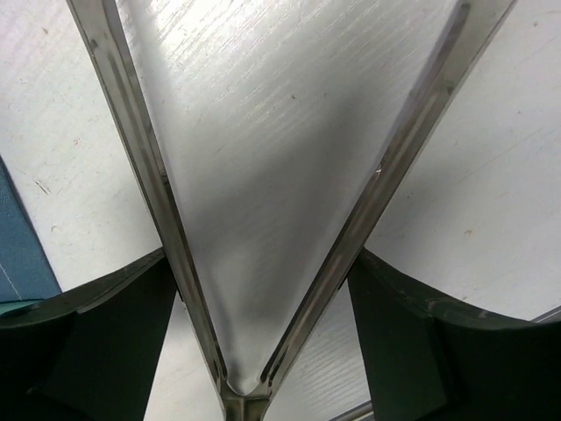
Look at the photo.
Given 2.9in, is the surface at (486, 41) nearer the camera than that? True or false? False
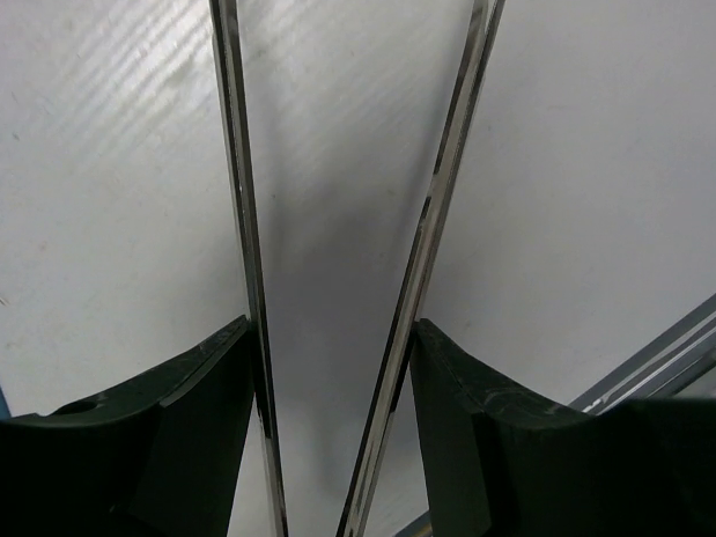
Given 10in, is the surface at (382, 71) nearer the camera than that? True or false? True
